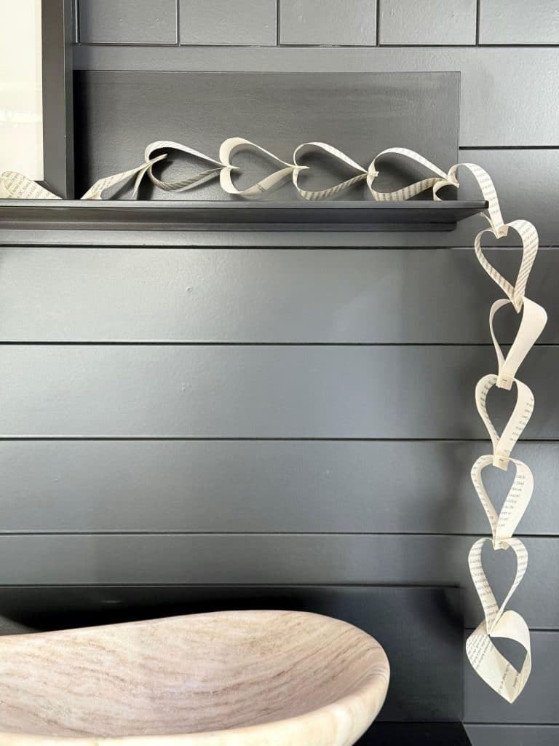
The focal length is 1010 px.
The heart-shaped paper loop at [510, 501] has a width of 5 cm.
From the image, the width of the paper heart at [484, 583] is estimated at 5 cm.
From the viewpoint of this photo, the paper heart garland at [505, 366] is 102 cm away.
